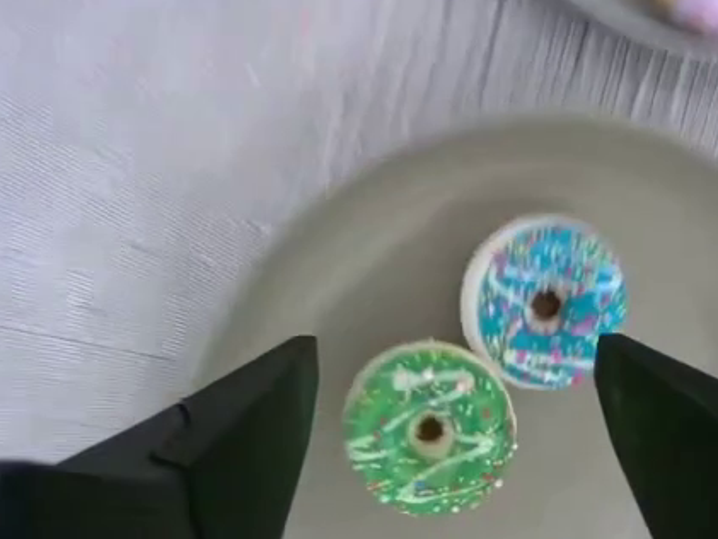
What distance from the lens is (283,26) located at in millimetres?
161

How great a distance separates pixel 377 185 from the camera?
167 mm

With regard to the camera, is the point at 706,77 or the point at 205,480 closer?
the point at 205,480

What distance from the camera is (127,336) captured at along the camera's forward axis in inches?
6.64

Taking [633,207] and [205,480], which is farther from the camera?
[633,207]

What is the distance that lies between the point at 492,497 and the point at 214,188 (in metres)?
0.130

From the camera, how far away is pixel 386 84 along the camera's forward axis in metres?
0.164

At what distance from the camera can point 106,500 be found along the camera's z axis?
0.048 meters

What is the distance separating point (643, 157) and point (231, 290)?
0.416ft

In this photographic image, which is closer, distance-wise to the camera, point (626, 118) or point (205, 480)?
point (205, 480)

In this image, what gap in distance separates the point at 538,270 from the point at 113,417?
13.2 cm

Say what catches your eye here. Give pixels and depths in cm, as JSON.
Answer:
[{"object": "tiny blue donut", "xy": [544, 301], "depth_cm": 15.6}, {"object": "tiny green donut", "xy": [428, 430], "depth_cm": 15.8}]

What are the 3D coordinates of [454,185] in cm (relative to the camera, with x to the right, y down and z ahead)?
(2.8, -2.4, 15.7)

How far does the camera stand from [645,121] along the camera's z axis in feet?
0.555

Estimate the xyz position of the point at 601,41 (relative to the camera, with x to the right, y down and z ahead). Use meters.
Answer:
(0.076, -0.071, 0.165)

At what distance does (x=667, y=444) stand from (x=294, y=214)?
0.118m

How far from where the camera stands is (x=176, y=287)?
0.168 m

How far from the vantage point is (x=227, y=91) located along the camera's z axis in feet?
0.534
